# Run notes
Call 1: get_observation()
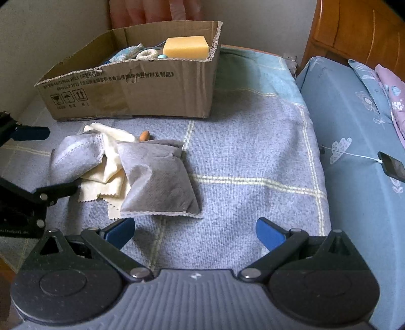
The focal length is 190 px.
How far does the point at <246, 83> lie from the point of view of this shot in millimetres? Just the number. 267
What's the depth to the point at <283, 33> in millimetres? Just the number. 771
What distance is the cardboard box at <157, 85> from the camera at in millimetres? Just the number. 182
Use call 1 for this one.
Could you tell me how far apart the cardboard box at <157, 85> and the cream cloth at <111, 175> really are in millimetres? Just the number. 103
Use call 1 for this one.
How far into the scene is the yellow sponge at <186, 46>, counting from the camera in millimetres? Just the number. 240
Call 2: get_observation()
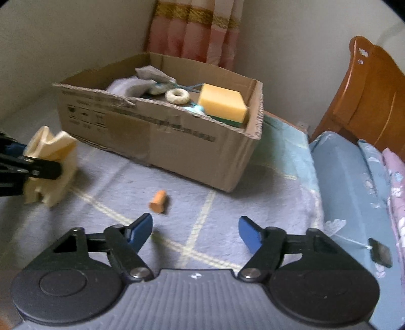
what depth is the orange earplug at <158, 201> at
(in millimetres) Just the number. 174
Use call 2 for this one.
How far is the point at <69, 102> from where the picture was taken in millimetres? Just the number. 177
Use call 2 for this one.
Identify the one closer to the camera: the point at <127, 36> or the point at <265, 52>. point at <127, 36>
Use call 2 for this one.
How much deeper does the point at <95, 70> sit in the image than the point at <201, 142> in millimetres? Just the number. 61
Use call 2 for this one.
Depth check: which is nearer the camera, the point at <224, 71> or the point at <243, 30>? point at <224, 71>
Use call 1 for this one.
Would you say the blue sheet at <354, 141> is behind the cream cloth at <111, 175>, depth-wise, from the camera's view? Yes
